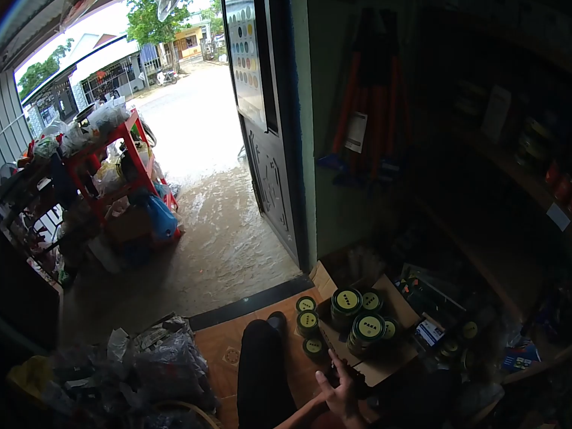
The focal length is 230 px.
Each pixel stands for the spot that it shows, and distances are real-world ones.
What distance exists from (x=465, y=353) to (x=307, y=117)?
104.5 cm

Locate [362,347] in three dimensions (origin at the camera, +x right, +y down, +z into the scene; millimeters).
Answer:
(266, 479, 700)

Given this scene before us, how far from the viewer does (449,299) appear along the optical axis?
695 mm

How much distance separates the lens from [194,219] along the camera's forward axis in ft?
5.695

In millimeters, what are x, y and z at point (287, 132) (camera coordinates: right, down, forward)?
(1, -270, 729)

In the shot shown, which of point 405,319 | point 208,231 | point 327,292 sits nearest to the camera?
point 405,319

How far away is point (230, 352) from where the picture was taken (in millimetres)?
997

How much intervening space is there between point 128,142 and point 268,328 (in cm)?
122.8

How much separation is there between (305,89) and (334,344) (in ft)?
2.930

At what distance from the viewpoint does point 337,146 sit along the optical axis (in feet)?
2.066

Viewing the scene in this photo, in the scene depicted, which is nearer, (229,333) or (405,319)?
(405,319)

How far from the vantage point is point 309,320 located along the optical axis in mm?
969

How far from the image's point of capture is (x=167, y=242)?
149.7cm

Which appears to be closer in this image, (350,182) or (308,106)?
(308,106)

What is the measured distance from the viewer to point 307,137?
2.199 ft

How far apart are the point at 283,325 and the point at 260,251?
543mm

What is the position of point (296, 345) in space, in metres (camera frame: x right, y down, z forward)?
(0.039, 0.631, 0.994)

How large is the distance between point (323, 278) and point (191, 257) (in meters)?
0.932

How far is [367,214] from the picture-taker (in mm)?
964

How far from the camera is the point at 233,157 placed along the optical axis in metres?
2.391

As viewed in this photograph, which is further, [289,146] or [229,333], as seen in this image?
[229,333]

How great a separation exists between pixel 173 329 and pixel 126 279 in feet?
2.342

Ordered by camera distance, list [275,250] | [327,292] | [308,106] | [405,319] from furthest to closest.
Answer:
1. [275,250]
2. [327,292]
3. [405,319]
4. [308,106]
